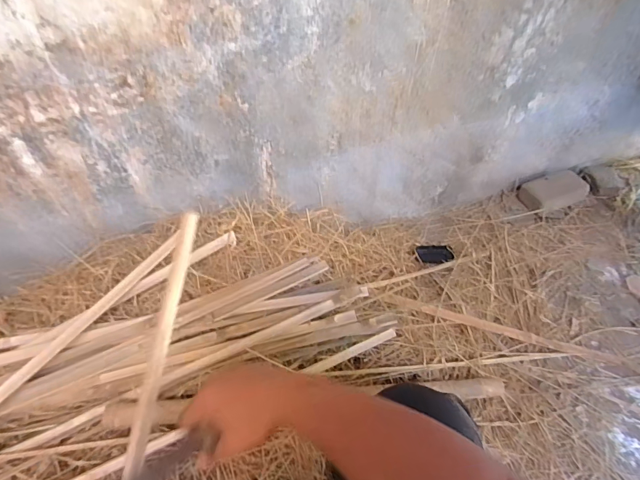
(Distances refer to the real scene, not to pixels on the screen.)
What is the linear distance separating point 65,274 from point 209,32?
1.941 feet

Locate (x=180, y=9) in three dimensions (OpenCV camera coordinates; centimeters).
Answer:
(-21.2, -35.2, 63.4)

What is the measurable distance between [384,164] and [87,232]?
27.59 inches

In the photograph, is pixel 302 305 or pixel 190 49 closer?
pixel 190 49

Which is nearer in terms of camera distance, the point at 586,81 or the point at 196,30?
the point at 196,30

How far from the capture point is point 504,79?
0.916 m

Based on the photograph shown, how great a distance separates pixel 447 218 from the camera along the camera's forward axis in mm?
1187

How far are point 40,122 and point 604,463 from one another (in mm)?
1221

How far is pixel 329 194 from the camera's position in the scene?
1.013m

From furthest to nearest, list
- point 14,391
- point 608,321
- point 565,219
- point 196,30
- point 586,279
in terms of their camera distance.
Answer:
1. point 565,219
2. point 586,279
3. point 608,321
4. point 14,391
5. point 196,30

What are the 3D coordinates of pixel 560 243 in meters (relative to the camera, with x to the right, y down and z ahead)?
(0.707, 0.011, 1.120)

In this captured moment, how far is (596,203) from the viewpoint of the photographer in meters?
1.193

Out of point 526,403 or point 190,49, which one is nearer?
point 190,49

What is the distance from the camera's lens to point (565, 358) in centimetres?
89.4

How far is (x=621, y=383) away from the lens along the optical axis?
2.765 feet

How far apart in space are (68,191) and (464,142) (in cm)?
92.2

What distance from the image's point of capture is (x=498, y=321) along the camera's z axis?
972mm

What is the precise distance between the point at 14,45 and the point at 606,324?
1.298m

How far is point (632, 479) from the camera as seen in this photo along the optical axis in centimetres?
72.0

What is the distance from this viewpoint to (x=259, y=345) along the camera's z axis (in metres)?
0.831

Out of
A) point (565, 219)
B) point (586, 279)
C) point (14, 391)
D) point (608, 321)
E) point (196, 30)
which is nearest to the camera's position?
point (196, 30)

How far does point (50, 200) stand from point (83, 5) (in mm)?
372

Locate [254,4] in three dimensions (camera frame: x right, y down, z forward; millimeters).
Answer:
(-104, -377, 659)
